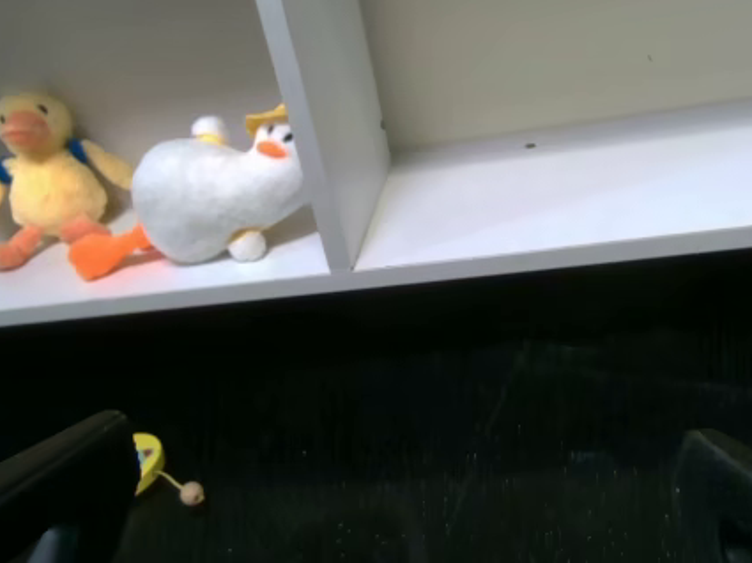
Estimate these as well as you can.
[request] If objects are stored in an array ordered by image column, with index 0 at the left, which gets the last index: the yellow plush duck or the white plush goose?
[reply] The white plush goose
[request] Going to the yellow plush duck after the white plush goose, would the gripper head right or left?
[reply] Left
